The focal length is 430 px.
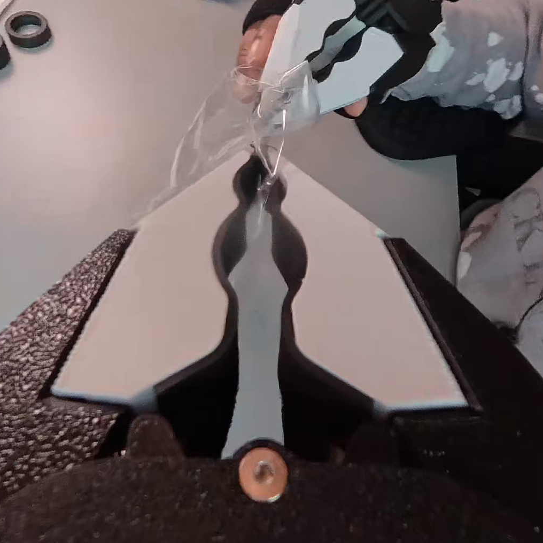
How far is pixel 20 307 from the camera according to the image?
0.343 meters

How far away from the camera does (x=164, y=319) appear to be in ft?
0.257

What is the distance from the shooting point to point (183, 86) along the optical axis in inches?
17.14

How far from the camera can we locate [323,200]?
0.348 ft

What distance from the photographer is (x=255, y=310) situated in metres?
0.373

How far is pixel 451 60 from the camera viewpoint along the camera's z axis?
0.388m

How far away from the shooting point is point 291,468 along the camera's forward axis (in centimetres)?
5.8

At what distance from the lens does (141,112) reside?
416 millimetres

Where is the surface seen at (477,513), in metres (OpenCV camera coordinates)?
(0.023, 0.026, 0.055)

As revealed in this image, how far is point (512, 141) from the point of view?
1.729ft

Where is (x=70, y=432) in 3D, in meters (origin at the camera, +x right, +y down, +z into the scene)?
(-0.028, 0.021, 0.064)
